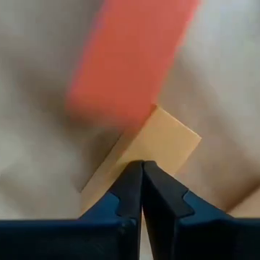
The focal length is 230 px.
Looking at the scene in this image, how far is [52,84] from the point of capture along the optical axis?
0.316 ft

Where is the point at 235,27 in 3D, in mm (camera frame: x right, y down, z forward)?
(48, -46, 108)

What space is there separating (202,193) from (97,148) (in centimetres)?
6.9

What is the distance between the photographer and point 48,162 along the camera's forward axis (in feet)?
0.352

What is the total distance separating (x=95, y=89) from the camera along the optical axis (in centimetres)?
7.2

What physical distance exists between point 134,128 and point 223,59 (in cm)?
5.4

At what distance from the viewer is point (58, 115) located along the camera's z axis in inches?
3.99

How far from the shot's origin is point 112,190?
0.245 feet

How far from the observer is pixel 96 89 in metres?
0.072

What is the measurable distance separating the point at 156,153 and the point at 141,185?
0.97 inches

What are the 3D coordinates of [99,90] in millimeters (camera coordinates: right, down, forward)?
(-9, -12, 72)

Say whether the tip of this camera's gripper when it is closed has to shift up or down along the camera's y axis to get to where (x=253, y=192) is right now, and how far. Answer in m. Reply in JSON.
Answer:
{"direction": "down", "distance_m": 0.019}

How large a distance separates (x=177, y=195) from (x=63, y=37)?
72mm

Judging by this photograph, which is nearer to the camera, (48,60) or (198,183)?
(48,60)

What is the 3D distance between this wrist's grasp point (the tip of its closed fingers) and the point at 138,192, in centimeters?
3.5

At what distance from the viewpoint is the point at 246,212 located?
0.133 meters

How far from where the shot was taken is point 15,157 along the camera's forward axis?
0.337 ft

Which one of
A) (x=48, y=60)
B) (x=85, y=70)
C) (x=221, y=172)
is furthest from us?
(x=221, y=172)

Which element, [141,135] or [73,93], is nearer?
[73,93]

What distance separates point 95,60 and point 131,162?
5.0 centimetres

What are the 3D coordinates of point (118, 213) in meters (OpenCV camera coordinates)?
(-0.003, 0.022, 0.061)

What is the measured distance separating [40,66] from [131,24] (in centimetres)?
4.4

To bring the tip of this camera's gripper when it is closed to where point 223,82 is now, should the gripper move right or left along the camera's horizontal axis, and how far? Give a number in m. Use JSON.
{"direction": "right", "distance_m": 0.039}

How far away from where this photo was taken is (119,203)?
0.066 metres

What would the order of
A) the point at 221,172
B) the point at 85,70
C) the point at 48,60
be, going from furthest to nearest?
the point at 221,172, the point at 48,60, the point at 85,70

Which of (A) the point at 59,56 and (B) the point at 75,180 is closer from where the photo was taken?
(A) the point at 59,56

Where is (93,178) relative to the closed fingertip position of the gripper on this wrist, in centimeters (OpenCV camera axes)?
(-2.4, 0.4, 0.2)
